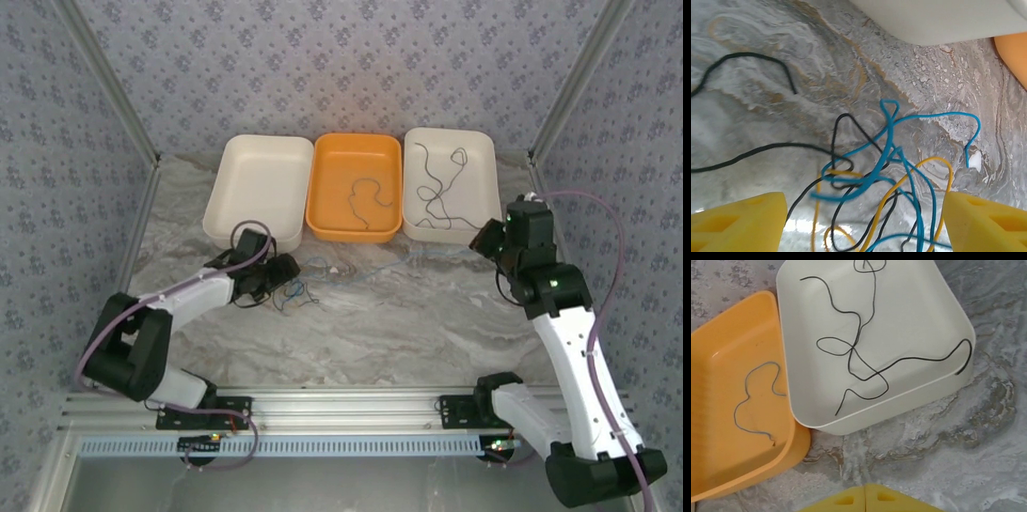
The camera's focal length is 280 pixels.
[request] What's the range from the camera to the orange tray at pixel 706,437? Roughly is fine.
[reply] 0.51 metres
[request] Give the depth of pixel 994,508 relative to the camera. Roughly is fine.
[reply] 0.30 metres
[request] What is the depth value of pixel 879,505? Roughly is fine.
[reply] 0.07 metres
